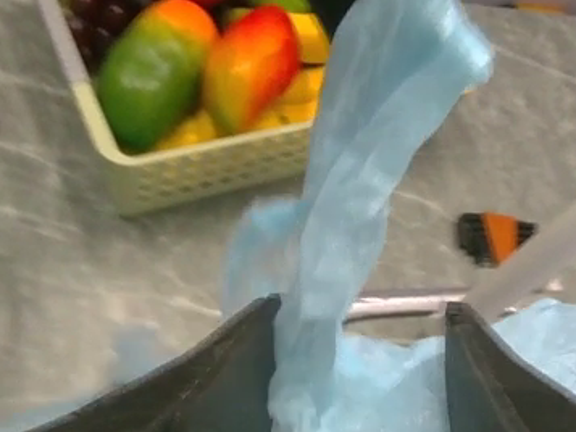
How far does the camera sit from pixel (236, 373)? 10.7 centimeters
For this image, determine the depth of pixel (217, 2). 51.7 centimeters
Is it the case that pixel (299, 173) is closer to the camera than pixel (268, 100)? no
So how far away from us is pixel (84, 239) in this picture? 49.0 centimeters
what depth is pixel (128, 73) at 45.0 centimeters
From this vantage point, how far off is pixel (54, 282)? 47.0 centimeters
What distance separates pixel (217, 2) from pixel (236, 373)? 44.9 centimeters
